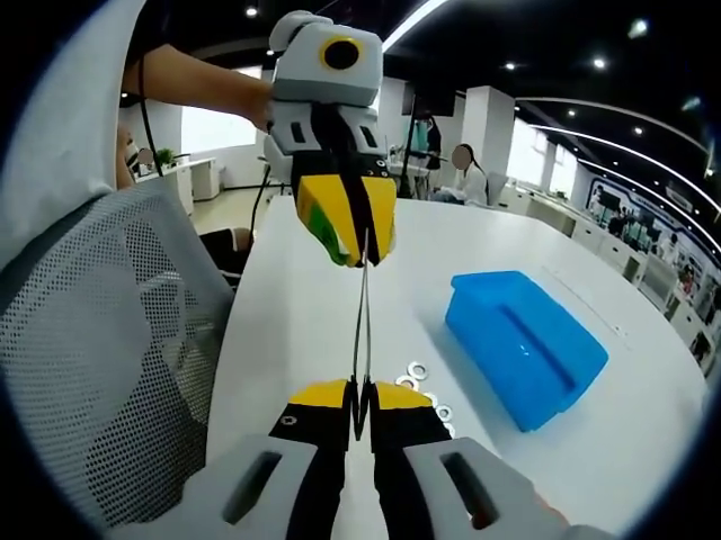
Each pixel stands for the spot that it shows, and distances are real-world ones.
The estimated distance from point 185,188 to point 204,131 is 1.7 m.
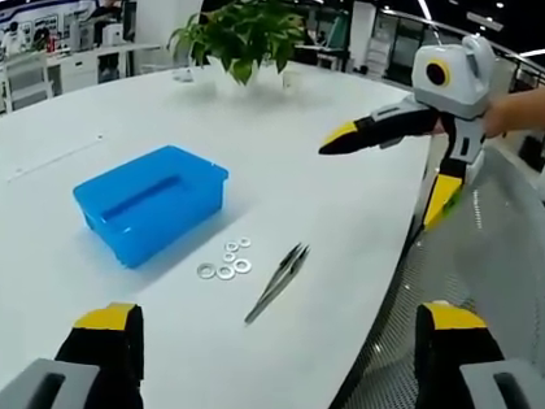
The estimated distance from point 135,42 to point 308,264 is 3.7 m.
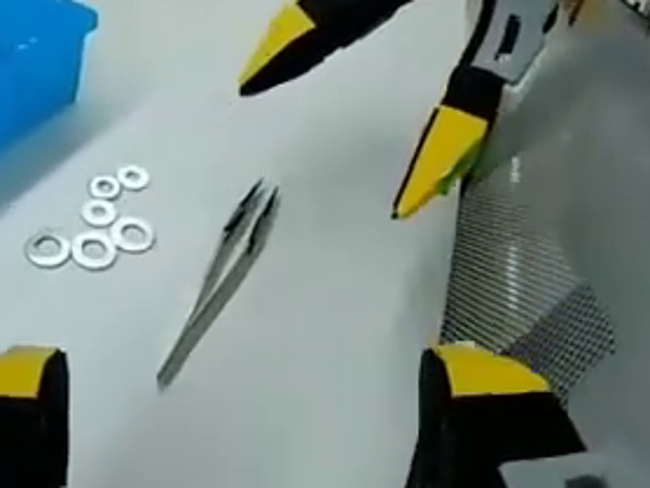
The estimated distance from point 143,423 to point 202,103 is 0.2 m.
